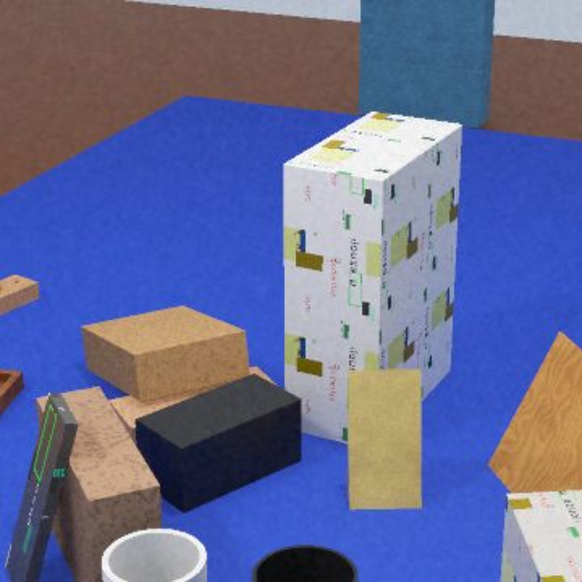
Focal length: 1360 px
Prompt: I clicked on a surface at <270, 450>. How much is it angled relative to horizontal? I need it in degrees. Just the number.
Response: 90

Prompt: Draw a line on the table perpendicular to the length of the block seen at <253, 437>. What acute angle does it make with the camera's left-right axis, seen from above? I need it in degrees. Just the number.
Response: 50

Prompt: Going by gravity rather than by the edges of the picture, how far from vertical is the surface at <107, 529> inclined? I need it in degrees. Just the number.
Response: 0

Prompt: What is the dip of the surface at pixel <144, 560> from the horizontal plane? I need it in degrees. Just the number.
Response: 89

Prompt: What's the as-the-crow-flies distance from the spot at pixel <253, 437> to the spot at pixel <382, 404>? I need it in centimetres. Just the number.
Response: 9.8

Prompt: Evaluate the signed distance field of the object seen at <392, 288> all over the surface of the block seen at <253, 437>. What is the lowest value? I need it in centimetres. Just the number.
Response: 2.2

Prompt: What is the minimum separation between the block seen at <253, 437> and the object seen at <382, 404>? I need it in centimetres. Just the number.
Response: 4.7

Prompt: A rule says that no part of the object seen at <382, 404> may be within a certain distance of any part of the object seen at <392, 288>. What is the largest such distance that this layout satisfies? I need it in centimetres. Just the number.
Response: 4.6

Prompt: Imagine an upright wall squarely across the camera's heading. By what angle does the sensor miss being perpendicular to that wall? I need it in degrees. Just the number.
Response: 66

